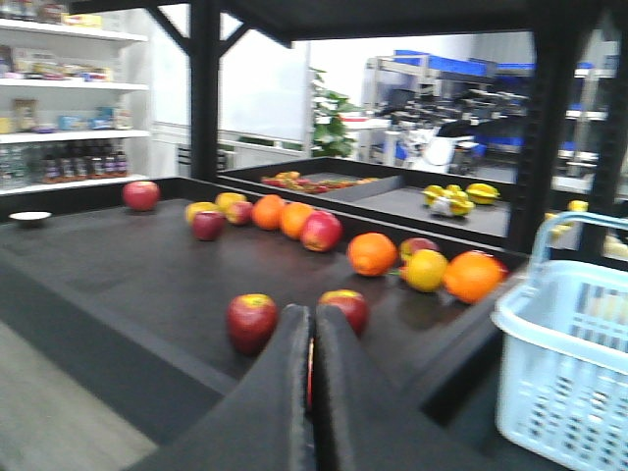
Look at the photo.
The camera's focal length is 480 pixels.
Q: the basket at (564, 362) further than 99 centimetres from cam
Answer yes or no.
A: No.
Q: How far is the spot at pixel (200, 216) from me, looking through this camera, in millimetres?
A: 1168
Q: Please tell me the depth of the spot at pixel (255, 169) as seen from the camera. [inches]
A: 74.9
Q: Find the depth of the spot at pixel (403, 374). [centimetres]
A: 53.3
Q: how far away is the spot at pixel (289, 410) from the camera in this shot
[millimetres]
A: 73
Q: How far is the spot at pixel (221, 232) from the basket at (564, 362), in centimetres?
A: 87.9
